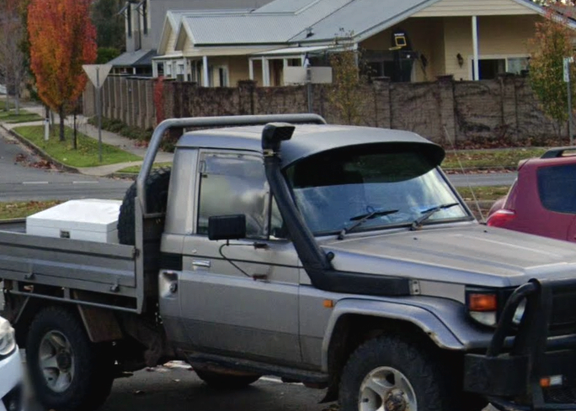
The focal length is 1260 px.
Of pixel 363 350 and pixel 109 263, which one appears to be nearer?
pixel 363 350

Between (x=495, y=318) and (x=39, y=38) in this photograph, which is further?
(x=39, y=38)

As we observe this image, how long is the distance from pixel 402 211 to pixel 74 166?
2978 cm

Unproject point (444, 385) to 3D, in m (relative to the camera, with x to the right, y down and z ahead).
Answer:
(0.86, 0.99, 6.90)

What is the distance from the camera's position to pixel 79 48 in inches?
1720

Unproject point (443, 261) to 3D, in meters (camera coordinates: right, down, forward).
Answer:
(0.87, 0.32, 7.07)

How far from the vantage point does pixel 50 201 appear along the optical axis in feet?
83.0

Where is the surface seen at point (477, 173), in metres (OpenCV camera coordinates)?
(4.78, -0.81, 31.68)

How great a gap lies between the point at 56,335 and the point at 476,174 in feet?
75.6

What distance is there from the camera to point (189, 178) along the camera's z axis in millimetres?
8515

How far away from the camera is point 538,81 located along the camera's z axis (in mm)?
37141

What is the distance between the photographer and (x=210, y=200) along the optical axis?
8370 mm

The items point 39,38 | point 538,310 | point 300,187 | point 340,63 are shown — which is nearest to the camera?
point 538,310

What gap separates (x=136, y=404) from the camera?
960cm

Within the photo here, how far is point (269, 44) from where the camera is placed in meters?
52.5

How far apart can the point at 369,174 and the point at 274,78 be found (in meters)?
46.1

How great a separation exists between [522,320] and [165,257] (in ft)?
9.08

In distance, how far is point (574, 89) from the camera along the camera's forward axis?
37235mm

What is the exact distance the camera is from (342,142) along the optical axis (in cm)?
795

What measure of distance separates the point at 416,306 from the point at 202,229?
1.95 meters

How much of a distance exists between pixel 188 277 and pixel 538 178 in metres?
3.58

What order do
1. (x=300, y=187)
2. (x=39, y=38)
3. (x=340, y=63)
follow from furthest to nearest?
(x=39, y=38) → (x=340, y=63) → (x=300, y=187)
